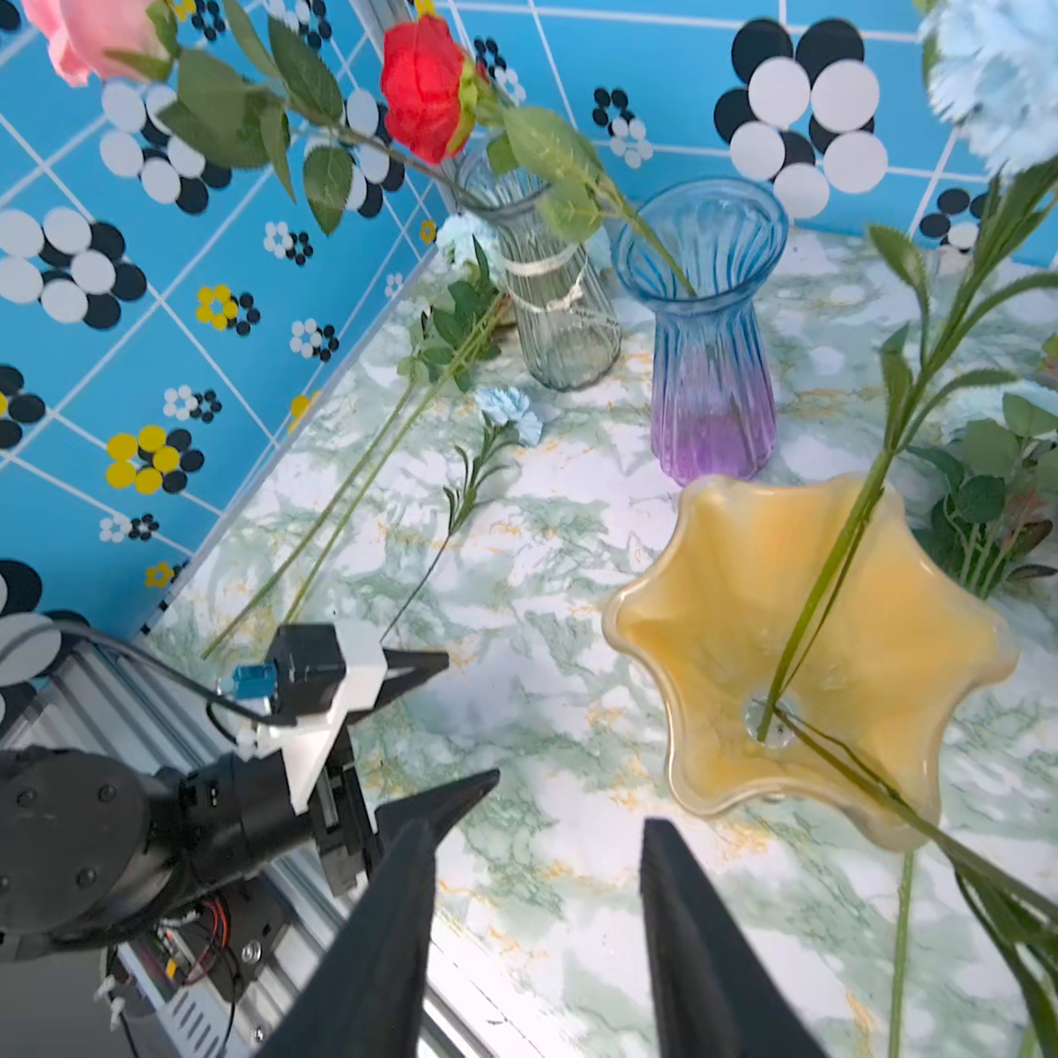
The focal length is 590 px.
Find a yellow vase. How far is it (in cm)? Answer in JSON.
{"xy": [914, 644], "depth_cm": 24.9}
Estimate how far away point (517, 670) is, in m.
0.50
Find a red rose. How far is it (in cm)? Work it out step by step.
Position in the image: (420, 53)
Opposite edges: (381, 85), (459, 91)
Span in pixels = √((459 − 381)² + (91 − 85)²) = 78 px
Real span ≈ 5.0 cm
Distance from the camera = focal length × real span ÷ span in pixels = 590 × 5.0 ÷ 78 = 37.8 cm
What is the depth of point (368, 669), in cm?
27.1
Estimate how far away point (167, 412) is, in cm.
64.8
